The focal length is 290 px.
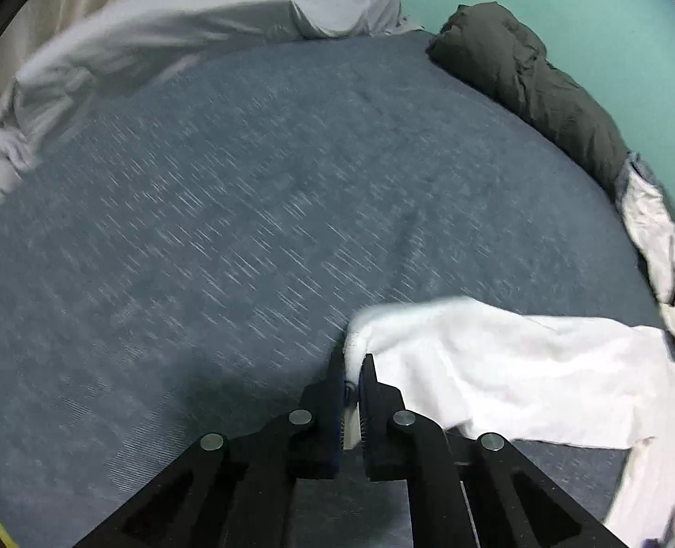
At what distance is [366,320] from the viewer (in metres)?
0.160

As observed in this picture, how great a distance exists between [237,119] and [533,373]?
1.128 feet

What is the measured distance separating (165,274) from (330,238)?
112 millimetres

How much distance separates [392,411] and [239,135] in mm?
249

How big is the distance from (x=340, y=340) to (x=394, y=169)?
0.573 feet

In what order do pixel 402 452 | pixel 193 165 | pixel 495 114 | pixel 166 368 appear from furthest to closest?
pixel 495 114
pixel 193 165
pixel 166 368
pixel 402 452

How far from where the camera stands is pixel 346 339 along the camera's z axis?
0.512 feet

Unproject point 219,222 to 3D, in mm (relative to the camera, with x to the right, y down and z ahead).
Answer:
(-79, -35, 179)

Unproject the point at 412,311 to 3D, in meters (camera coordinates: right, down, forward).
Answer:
(0.044, 0.022, 0.164)

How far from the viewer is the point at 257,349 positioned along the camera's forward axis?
146mm

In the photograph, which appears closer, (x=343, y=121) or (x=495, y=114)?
(x=343, y=121)

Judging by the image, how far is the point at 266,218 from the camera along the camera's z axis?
7.48 inches

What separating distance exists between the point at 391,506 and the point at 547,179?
506mm

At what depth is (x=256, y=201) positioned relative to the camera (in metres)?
0.196

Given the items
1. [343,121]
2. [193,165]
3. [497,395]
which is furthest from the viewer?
[343,121]

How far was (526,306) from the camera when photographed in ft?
0.706

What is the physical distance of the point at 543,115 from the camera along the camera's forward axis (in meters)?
0.439

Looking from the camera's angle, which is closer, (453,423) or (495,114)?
(453,423)

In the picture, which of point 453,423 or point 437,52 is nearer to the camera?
point 453,423

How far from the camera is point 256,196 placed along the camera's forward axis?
0.198 m

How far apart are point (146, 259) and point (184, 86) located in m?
0.256

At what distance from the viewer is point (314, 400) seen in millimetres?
89

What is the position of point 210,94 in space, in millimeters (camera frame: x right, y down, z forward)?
(-147, -206, 258)
